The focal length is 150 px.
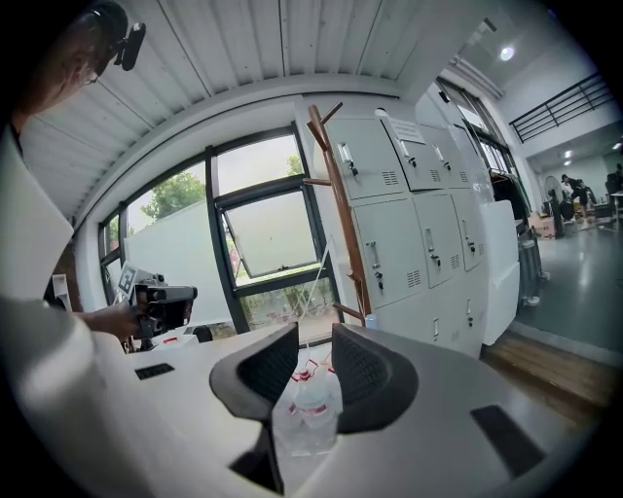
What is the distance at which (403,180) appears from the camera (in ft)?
1.918

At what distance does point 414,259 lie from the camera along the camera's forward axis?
22.81 inches

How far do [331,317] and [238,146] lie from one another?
7.100 ft

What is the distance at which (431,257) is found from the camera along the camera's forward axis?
583 mm

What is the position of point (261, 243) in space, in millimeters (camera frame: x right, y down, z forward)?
(-540, -81, 1485)

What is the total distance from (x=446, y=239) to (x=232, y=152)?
6.900 feet

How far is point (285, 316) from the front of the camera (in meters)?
1.428

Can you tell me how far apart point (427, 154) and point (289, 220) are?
1239mm

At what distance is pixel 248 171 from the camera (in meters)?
1.393

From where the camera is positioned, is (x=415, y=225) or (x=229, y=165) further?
(x=229, y=165)

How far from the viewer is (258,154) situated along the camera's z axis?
4.599 feet

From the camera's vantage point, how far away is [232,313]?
47.35 inches

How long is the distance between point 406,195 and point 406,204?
0.048 metres

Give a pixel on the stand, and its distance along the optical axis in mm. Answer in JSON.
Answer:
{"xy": [344, 215], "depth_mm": 395}

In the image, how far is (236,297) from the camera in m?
1.257

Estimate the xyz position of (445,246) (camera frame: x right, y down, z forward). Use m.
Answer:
(0.658, -0.024, 0.590)

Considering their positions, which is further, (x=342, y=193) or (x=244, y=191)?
(x=244, y=191)

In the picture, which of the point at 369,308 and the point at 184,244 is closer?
the point at 369,308
